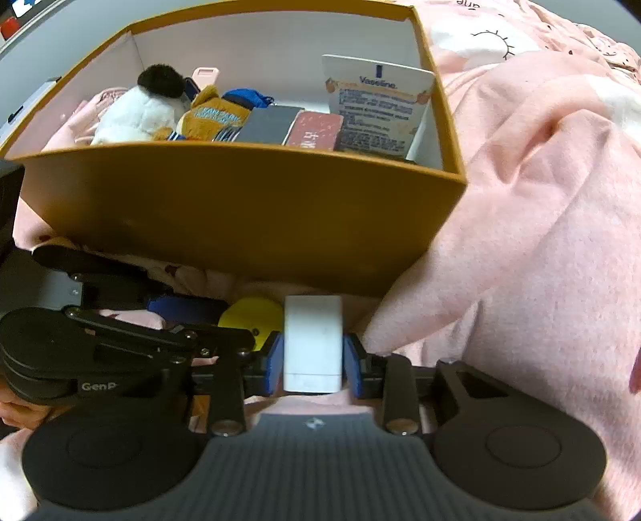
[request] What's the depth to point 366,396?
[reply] roughly 8.7 centimetres
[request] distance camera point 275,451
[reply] roughly 4.9 centimetres
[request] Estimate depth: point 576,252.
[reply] roughly 6.3 centimetres
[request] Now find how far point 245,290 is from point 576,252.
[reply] roughly 15.4 centimetres
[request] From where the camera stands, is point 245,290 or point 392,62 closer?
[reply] point 245,290
